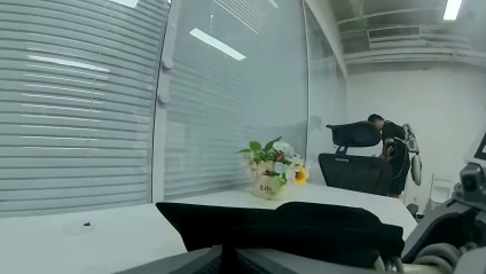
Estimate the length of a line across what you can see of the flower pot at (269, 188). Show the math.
Real size ≈ 11.0 cm
Opposite edges: (254, 184), (286, 192)
Apparent size = sqrt((286 - 254)^2 + (192 - 184)^2) = 33 px
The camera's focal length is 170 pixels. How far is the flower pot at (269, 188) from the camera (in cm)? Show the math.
Depth = focal length * real size / apparent size = 170 * 11.0 / 33 = 56.7 cm
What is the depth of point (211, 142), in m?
0.586
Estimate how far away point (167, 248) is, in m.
0.245
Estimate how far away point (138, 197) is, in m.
0.419
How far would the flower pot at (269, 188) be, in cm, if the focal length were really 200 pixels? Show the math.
Depth = focal length * real size / apparent size = 200 * 11.0 / 33 = 66.7 cm
